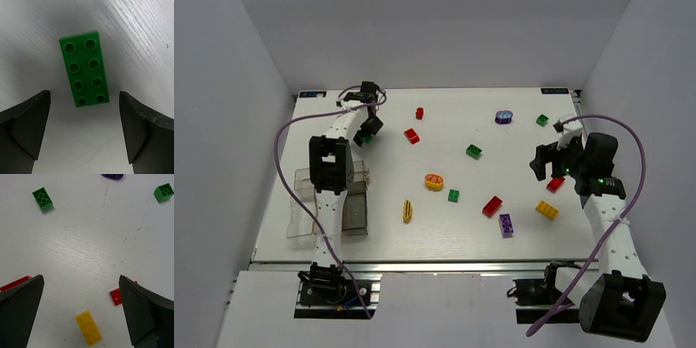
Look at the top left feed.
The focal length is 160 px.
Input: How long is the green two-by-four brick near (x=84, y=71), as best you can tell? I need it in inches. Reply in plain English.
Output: The true length of the green two-by-four brick near (x=84, y=71), not its pixel size, is 2.4 in.
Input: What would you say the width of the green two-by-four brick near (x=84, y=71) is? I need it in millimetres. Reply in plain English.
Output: The physical width of the green two-by-four brick near (x=84, y=71) comes out to 30 mm.
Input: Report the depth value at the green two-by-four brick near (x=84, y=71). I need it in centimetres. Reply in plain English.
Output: Along the camera's viewing axis, the green two-by-four brick near (x=84, y=71) is 13.3 cm out.
